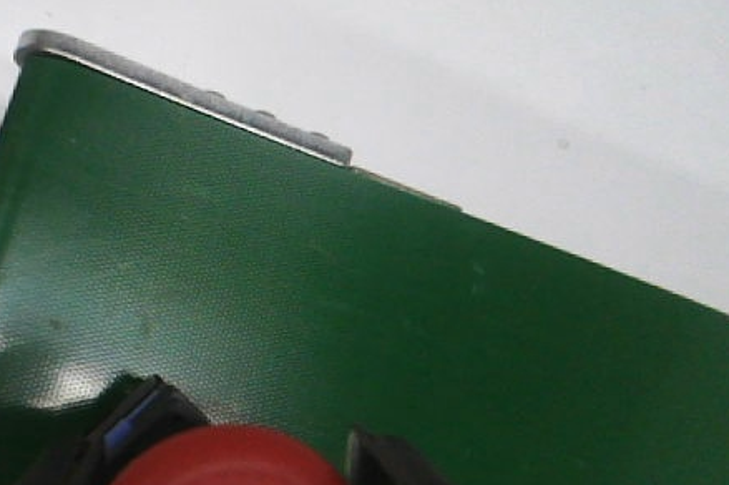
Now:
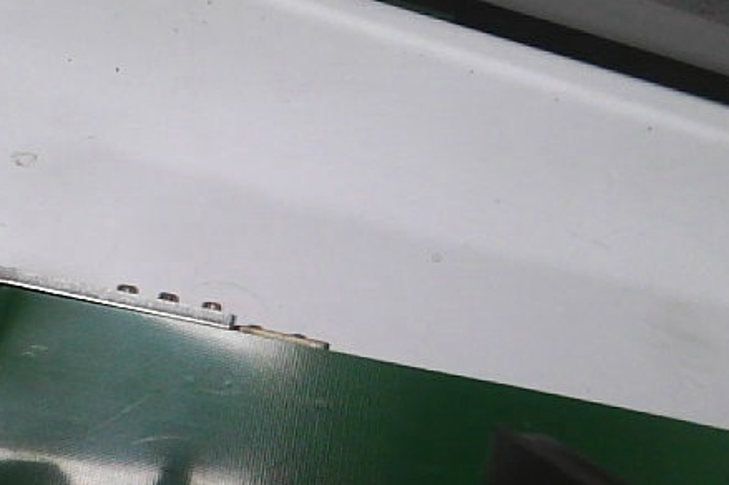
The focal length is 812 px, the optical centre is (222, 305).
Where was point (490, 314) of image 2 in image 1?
[616, 221]
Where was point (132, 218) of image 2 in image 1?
[208, 33]
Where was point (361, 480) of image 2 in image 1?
[479, 385]
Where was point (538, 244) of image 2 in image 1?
[682, 148]
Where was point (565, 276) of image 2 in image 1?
[706, 190]
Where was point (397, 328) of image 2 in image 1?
[507, 220]
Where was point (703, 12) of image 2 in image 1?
out of view
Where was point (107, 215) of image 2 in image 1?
[178, 24]
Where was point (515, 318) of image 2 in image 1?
[643, 230]
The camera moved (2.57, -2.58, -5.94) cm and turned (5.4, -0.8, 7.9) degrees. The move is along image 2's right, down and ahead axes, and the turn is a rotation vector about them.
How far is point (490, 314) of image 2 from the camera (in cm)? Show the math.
Same point in image 1: (616, 221)
Lens distortion: small
Without the rotation = (616, 221) rotated by (-5.4, 0.8, -7.9) degrees = (617, 243)
Shift in x = 617 - 490 = 127 px
Pixels from centre = 617 - 222 = 395 px
Depth = (focal length · move right - pixels from centre · move ahead) / shift = (812 · 2.57 - 395 · (-5.94)) / 127 = (2086.84 - (-2346.3)) / 127 = 4433.14 / 127 = 34.9 cm
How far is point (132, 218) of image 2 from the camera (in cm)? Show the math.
Same point in image 1: (208, 33)
Lens distortion: small
Without the rotation = (208, 33) rotated by (-5.4, 0.8, -7.9) degrees = (188, 119)
Shift in y = 119 - 218 = -99 px
Pixels from centre = 119 - 305 = -186 px
Depth = (focal length · move down - pixels from centre · move ahead) / shift = (812 · (-2.58) - (-186) · (-5.94)) / (-99) = (-2094.96 - 1104.84) / (-99) = -3199.8 / (-99) = 32.3 cm
